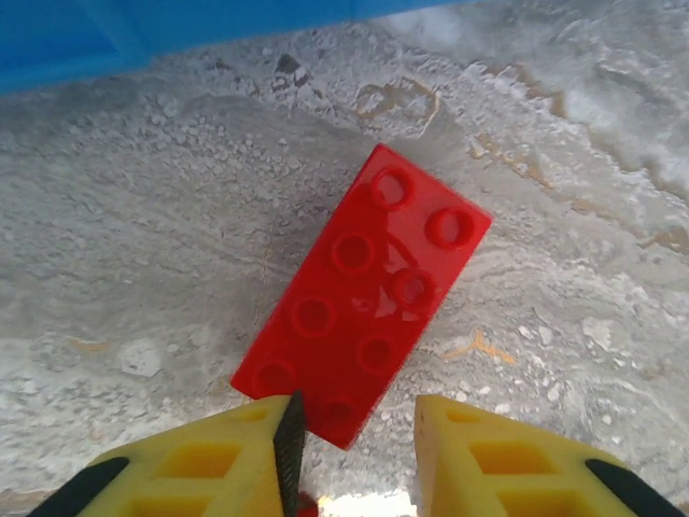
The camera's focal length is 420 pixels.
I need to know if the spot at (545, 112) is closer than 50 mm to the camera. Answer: Nope.
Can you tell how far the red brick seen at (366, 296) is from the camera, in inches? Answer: 3.6 in.
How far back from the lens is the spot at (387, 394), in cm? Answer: 11.6 cm.
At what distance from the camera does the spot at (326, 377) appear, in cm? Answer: 9.3 cm.
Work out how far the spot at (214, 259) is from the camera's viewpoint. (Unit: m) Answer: 0.110 m.
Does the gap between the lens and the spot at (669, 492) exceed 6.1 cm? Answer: Yep.
